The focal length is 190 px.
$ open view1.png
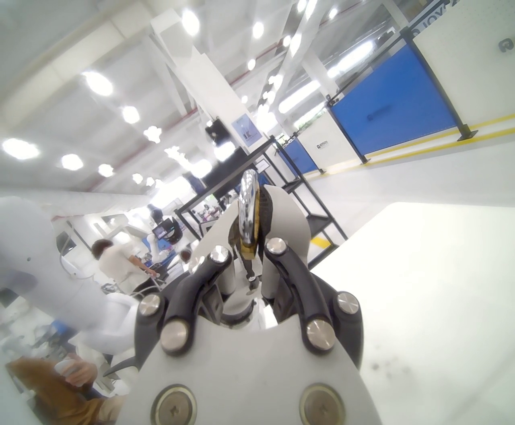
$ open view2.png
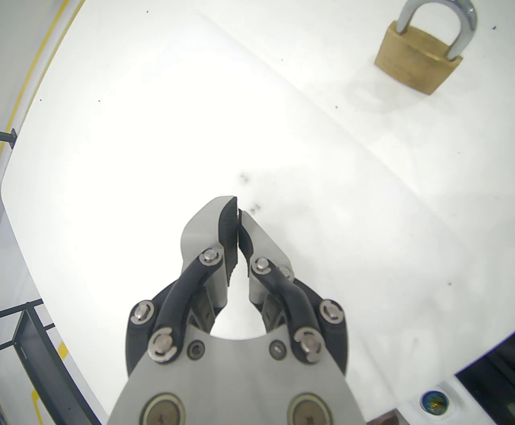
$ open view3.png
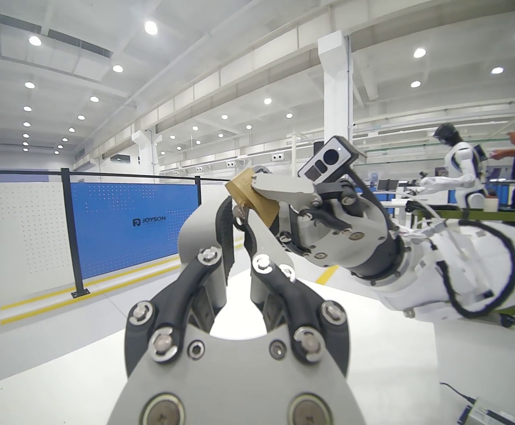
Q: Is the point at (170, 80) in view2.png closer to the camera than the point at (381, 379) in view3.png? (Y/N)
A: Y.
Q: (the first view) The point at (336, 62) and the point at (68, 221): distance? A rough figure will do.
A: About 8.8 m.
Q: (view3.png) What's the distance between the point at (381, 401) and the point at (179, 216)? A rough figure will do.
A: About 2.5 m.
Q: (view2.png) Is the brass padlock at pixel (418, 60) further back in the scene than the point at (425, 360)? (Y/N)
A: N.
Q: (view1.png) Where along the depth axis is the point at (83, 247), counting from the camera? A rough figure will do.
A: About 4.9 m.
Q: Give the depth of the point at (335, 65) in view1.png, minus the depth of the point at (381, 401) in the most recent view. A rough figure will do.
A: 5.5 m.
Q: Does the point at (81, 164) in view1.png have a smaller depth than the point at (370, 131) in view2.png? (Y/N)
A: N.
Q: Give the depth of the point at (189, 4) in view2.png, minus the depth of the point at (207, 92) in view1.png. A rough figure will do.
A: -3.1 m.
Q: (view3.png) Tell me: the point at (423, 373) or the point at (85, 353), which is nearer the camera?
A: The point at (423, 373).
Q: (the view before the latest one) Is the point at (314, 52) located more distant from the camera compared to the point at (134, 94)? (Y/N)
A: N.
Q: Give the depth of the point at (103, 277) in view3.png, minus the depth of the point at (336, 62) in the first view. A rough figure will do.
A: -3.9 m.
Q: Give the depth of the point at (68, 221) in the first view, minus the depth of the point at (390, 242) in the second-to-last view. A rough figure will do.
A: 4.6 m.
